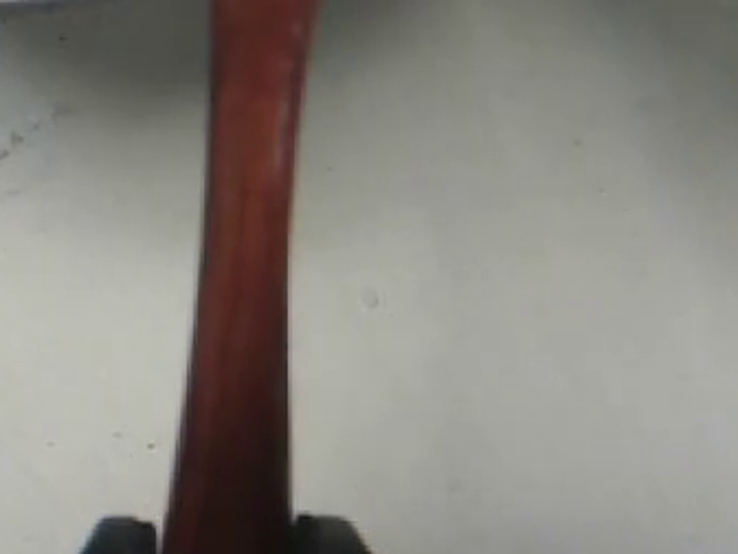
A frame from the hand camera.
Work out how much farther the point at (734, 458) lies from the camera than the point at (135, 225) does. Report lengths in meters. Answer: 0.070
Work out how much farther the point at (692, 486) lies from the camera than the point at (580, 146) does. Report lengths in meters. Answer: 0.055
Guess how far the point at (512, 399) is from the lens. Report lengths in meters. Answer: 0.244
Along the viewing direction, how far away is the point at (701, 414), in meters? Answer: 0.260
